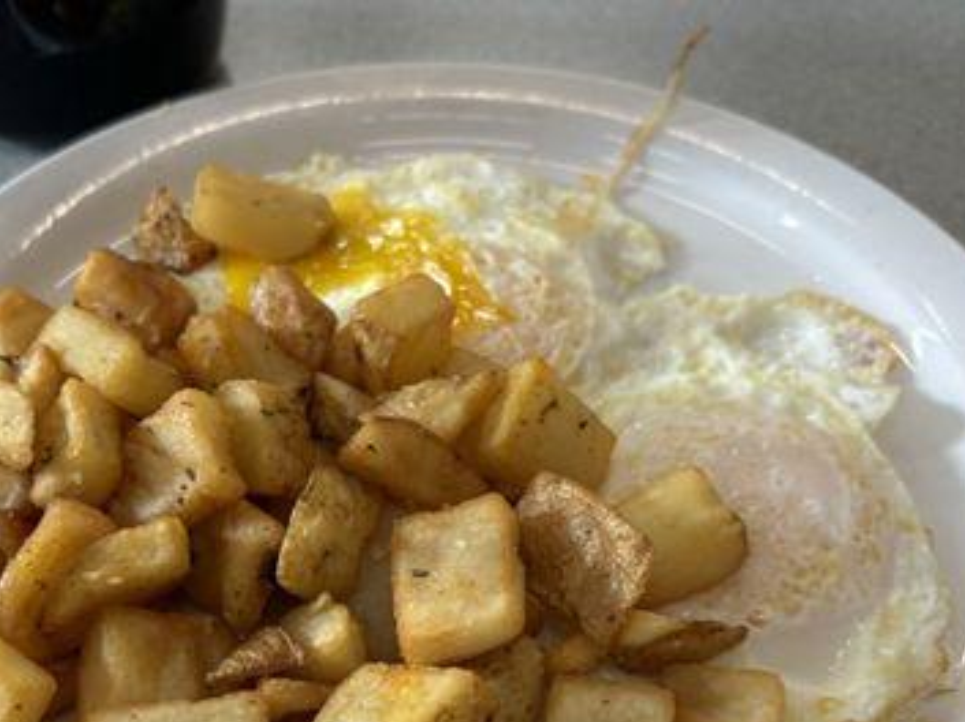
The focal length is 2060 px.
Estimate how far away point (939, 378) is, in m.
0.46
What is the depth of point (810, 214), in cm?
49.1
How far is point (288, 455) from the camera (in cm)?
41.8
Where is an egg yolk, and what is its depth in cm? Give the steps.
Location: (381, 258)
Edge pixels: (225, 255), (474, 269)
Apparent size = sqrt((474 - 225)^2 + (269 - 255)^2) = 249 px
Actual size ≈ 5.9 cm
Depth = focal length * actual size / apparent size = 2060 * 5.9 / 249 = 48.8 cm
